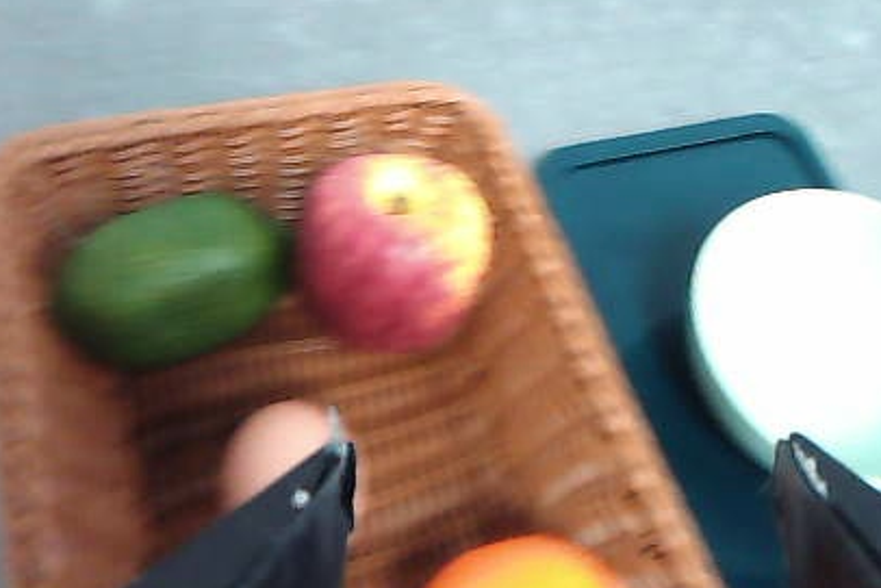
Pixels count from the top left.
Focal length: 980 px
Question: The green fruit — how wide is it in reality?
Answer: roughly 55 mm

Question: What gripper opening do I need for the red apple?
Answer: roughly 73 mm

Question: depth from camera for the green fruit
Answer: roughly 341 mm

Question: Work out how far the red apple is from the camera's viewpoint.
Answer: roughly 349 mm

